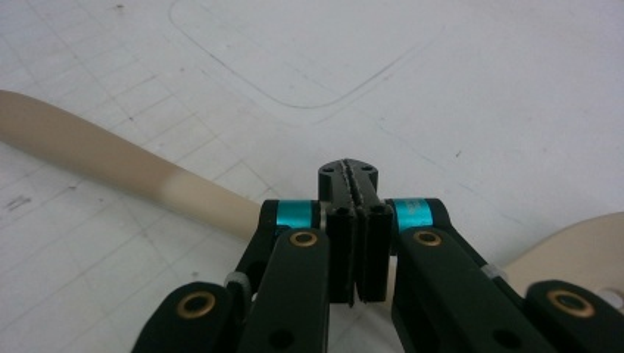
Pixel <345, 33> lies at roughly 19.3 cm from the camera.
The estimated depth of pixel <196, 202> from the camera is 11.5 cm.
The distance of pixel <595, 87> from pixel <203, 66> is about 20.9 cm.
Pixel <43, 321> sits 10.5 cm from the camera.
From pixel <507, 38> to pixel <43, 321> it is 25.8 cm.
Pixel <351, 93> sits 16.4 cm from the camera.
